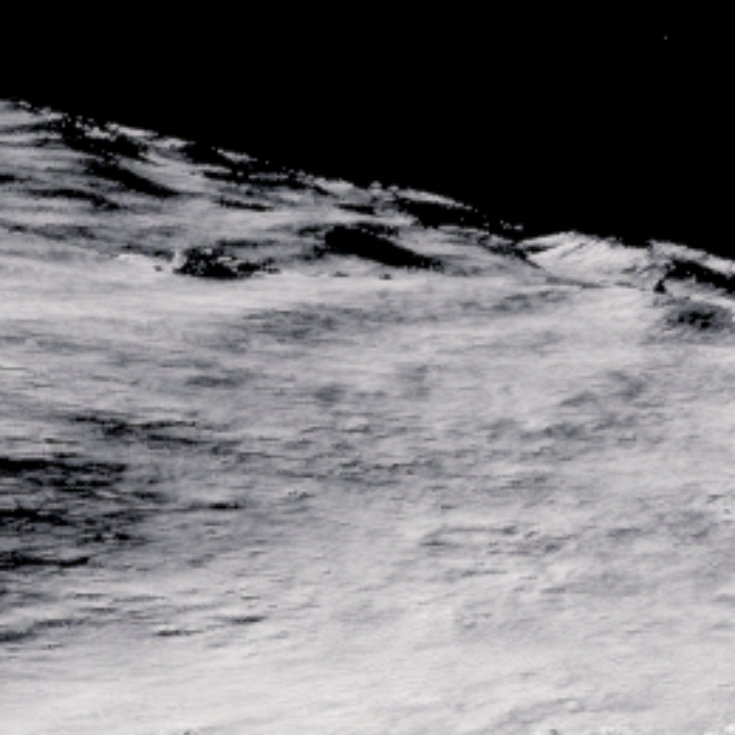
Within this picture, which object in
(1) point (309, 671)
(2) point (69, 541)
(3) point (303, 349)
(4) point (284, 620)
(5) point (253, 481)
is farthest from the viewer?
(3) point (303, 349)

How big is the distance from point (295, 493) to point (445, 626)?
1394cm

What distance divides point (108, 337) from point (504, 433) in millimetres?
27754

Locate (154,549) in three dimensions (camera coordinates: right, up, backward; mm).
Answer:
(-6446, -5830, -30507)

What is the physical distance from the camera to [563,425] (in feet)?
199

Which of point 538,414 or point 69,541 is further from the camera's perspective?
point 538,414

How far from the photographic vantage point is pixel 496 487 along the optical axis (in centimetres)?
4598

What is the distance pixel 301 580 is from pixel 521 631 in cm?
756

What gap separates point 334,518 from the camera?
37.0 metres

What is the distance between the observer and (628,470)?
5175 centimetres

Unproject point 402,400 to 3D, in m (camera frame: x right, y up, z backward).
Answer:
(2.87, -2.37, -63.37)

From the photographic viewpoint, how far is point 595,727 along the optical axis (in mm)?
18373

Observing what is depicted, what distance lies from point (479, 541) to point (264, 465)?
10967mm

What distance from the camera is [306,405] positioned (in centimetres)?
5665

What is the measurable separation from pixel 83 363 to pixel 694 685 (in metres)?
41.8

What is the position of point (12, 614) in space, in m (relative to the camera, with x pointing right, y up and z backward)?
(-8.33, -6.05, -24.07)

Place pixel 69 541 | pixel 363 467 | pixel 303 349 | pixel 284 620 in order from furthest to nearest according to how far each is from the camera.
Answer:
pixel 303 349, pixel 363 467, pixel 69 541, pixel 284 620

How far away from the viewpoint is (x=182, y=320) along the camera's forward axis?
8044 centimetres

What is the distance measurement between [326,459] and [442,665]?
75.5 feet

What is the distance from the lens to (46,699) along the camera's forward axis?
1990cm

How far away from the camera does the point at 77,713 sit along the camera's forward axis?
1927cm

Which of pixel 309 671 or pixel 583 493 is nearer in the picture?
pixel 309 671
